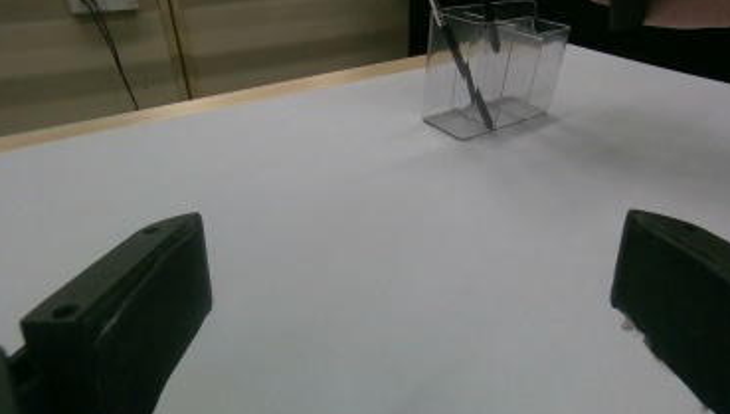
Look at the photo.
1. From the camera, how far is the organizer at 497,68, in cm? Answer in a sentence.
The camera is separated from the organizer at 497,68 by 35.6 centimeters.
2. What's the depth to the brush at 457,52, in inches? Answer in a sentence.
The brush at 457,52 lies at roughly 13.8 inches from the camera.
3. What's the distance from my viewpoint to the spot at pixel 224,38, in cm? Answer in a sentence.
The spot at pixel 224,38 has a depth from the camera of 142.5 centimeters.
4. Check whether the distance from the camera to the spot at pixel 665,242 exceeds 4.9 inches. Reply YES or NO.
NO
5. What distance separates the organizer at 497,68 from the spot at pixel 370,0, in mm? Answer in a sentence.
The 3D distance between the organizer at 497,68 and the spot at pixel 370,0 comes to 1479 millimeters.
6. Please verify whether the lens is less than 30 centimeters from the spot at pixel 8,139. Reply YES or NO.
NO
